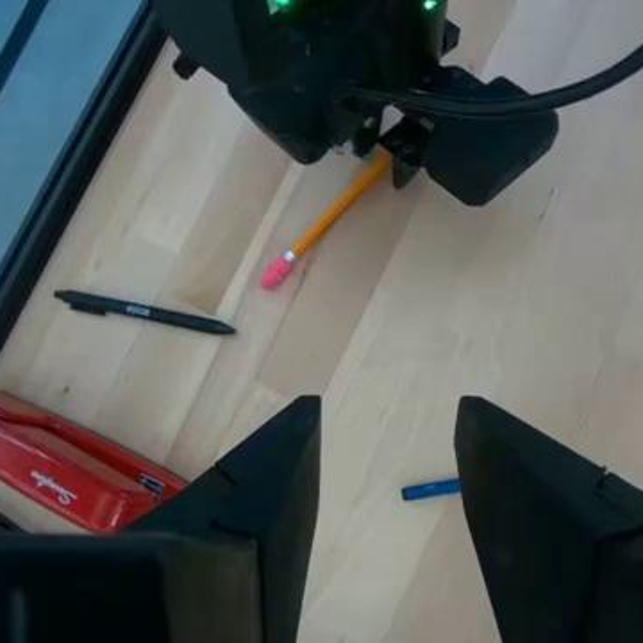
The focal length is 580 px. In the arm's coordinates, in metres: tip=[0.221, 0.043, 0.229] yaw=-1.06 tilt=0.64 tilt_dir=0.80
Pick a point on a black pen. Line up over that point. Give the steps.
Black pen: pixel (86, 302)
Spot straight below the gripper: (445, 462)
Error right in the image ≈ -0.249 m
Error up in the image ≈ 0.113 m
Image right, in the arm's axes = (cos(yaw), sin(yaw)) = (cos(-1.06), sin(-1.06)) = (0.489, -0.872)
Image up, in the arm's axes = (-sin(yaw), cos(yaw)) = (0.872, 0.489)
Move = error right * image right + error up * image up = -0.249 * (0.489, -0.872) + 0.113 * (0.872, 0.489) = (-0.023, 0.272) m
Goal = tip + move = (0.221, 0.043) + (-0.023, 0.272) = (0.198, 0.315) m
Distance to move = sqrt((-0.023)^2 + 0.272^2) = 0.273 m
Already lined up (within 0.02 m)? 0.273 >= 0.02, so no
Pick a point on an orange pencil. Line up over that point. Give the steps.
Orange pencil: pixel (281, 267)
Spot straight below the gripper: (445, 462)
Error right in the image ≈ -0.103 m
Error up in the image ≈ 0.128 m
Image right, in the arm's axes = (cos(yaw), sin(yaw)) = (cos(-1.06), sin(-1.06)) = (0.489, -0.872)
Image up, in the arm's axes = (-sin(yaw), cos(yaw)) = (0.872, 0.489)
Move = error right * image right + error up * image up = -0.103 * (0.489, -0.872) + 0.128 * (0.872, 0.489) = (0.061, 0.152) m
Goal = tip + move = (0.221, 0.043) + (0.061, 0.152) = (0.282, 0.195) m
Distance to move = sqrt(0.061^2 + 0.152^2) = 0.164 m
Already lined up (within 0.02 m)? 0.164 >= 0.02, so no
